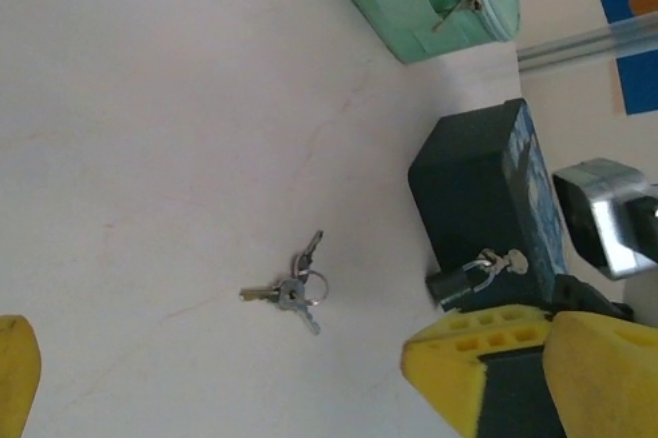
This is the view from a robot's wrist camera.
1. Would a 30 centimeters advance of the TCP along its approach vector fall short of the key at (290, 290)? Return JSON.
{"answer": false}
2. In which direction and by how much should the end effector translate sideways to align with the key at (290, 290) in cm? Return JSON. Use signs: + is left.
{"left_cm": -0.2}
